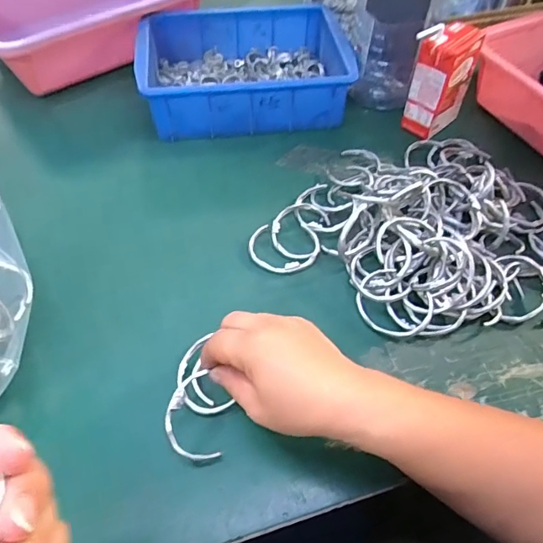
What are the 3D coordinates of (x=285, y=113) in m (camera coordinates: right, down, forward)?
(0.016, -0.180, 0.534)

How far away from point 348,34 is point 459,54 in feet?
0.569

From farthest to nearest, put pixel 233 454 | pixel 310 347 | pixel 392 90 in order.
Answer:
pixel 392 90, pixel 233 454, pixel 310 347

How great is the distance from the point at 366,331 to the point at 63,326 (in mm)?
264

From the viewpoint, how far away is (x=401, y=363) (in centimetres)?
38.6

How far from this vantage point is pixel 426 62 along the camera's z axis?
1.611 ft

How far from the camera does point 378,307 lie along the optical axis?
0.412 m

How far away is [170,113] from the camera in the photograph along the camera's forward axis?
51.3 cm

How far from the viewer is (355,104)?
594 mm

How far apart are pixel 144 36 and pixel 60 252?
28.9 cm

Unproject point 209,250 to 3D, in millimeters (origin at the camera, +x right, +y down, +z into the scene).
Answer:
(-60, -21, 453)

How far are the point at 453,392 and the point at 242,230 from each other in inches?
9.43

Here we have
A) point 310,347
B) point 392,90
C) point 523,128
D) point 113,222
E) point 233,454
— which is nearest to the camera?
point 310,347

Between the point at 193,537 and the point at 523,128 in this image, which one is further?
the point at 523,128

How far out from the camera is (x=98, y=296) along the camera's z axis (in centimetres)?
42.4

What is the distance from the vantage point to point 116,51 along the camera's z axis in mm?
596

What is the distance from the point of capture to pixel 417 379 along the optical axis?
0.379 meters

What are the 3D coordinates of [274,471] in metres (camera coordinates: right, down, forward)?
(0.002, 0.144, 0.337)

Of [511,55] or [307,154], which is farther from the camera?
[511,55]

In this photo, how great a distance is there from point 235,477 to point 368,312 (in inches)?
6.90

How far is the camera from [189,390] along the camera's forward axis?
1.198 feet

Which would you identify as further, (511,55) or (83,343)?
(511,55)

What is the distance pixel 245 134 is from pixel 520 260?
12.66 inches
